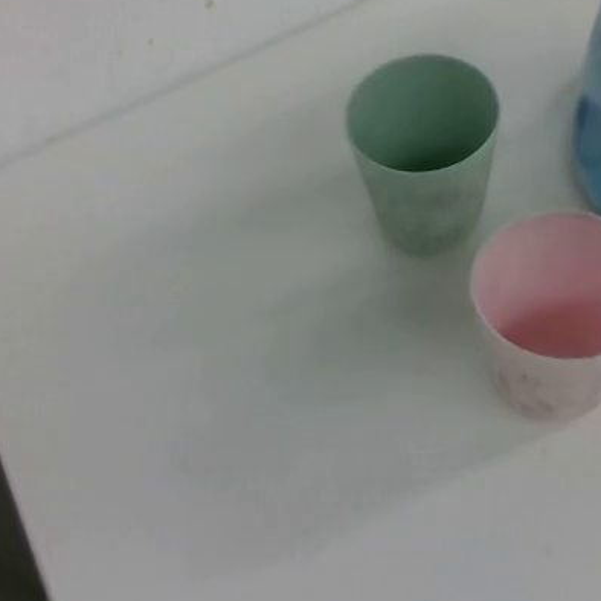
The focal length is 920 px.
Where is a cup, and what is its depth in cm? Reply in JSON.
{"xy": [421, 116], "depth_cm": 51.4}
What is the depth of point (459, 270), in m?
0.521
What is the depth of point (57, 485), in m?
0.481
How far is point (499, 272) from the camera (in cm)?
43.8
